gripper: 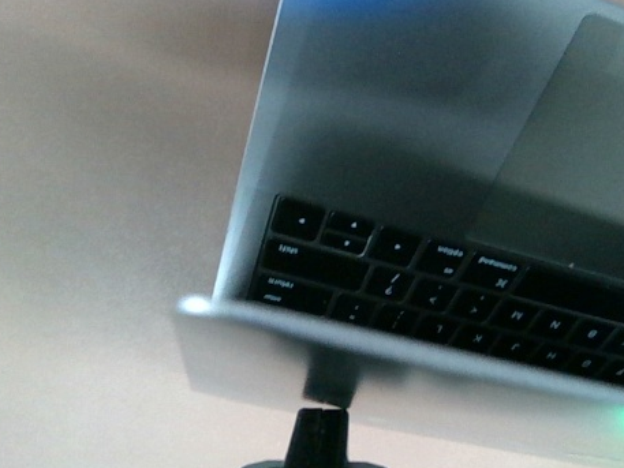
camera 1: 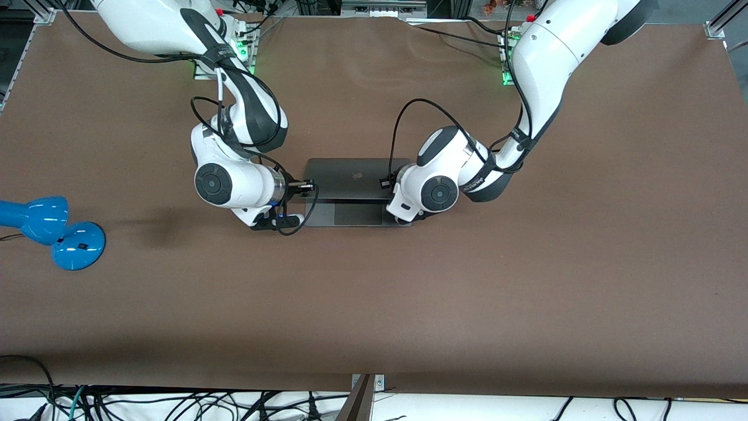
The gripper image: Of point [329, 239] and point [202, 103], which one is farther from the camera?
When point [202, 103] and point [329, 239] are compared by camera distance, the farther is point [329, 239].
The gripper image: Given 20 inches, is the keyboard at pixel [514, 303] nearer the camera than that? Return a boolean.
True
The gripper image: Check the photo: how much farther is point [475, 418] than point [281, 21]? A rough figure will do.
The extra depth of point [475, 418] over point [281, 21] is 4 inches.
